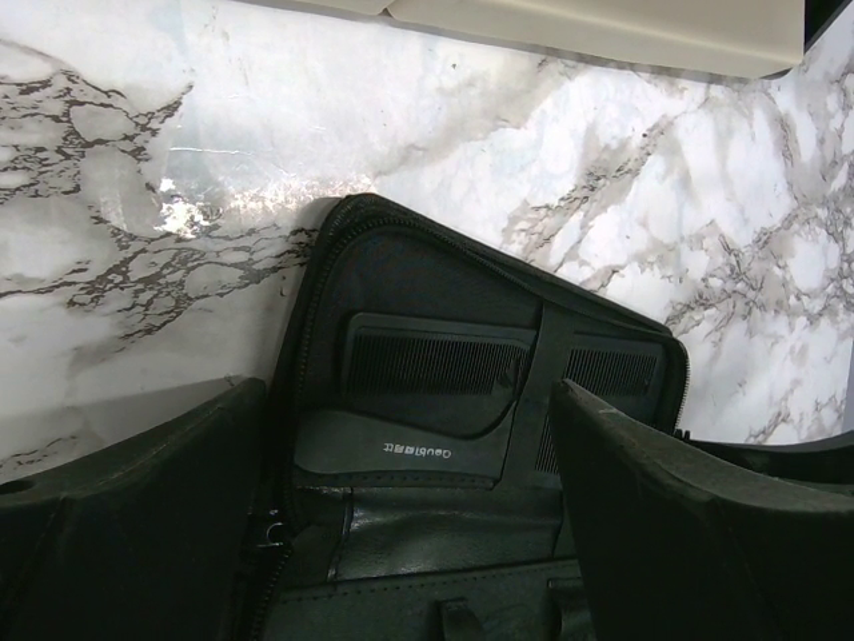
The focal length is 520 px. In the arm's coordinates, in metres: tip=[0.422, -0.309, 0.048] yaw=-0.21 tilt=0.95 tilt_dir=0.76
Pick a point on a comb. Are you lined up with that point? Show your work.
Comb: at (433, 363)
Going straight down, the gripper lands at: (371, 380)
Gap right in the picture ~ 0.024 m
Gap up in the picture ~ 0.002 m
Picture right, in the arm's axes = (cos(yaw), sin(yaw)) = (cos(-0.21), sin(-0.21)) = (0.978, -0.208)
Picture up, in the arm's axes = (-sin(yaw), cos(yaw)) = (0.208, 0.978)
Move = gap right * picture right + gap up * picture up = 0.024 * (0.978, -0.208) + 0.002 * (0.208, 0.978) = (0.024, -0.003) m
New position = tip + move = (0.422, -0.309) + (0.024, -0.003) = (0.446, -0.312) m
Length of the move = sqrt(0.024**2 + (-0.003)**2) = 0.024 m
Lined up (within 0.02 m)? 0.024 >= 0.02, so no
